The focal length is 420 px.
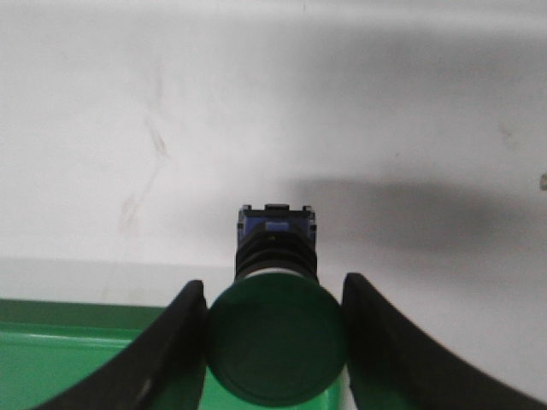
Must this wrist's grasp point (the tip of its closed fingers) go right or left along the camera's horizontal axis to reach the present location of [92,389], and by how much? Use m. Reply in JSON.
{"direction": "left", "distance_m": 0.031}

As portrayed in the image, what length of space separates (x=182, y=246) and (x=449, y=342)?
0.520 feet

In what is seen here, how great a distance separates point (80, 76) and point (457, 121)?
19.2 cm

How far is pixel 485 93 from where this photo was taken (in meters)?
0.21

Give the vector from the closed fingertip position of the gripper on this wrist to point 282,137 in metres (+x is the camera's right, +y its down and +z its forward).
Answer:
(0.003, -0.062, 0.101)

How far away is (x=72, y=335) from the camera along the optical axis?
213 millimetres

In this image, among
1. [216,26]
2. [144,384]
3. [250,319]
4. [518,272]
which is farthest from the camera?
[518,272]

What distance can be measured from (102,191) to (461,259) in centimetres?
19.6

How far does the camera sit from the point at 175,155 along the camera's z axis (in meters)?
0.22

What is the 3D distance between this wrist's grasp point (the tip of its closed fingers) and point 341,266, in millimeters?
120

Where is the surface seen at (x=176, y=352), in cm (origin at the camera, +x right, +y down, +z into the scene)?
(-1.8, 3.0, 8.0)

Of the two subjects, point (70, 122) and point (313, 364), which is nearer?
point (313, 364)

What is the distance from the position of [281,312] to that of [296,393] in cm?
2.4

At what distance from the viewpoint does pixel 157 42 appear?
0.688 feet

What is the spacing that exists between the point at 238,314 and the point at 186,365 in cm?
2.3

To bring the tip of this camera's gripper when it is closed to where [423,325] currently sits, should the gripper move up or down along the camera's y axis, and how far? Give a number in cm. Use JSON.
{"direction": "down", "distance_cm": 4.0}

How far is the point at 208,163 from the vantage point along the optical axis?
0.728 ft

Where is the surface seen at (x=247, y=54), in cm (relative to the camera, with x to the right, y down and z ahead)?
(-1.2, -7.0, 21.0)

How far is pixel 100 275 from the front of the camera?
9.19 inches

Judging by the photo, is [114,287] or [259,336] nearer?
[259,336]

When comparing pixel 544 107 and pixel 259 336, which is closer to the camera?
pixel 259 336

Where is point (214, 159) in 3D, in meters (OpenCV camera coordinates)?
(-0.029, -0.019, 0.221)

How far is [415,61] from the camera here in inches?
8.19

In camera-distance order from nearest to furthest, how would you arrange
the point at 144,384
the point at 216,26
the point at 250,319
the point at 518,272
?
the point at 144,384 → the point at 250,319 → the point at 216,26 → the point at 518,272

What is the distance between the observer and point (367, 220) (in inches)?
8.88

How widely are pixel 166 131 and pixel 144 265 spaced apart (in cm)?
7.5

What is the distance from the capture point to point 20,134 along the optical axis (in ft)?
0.73
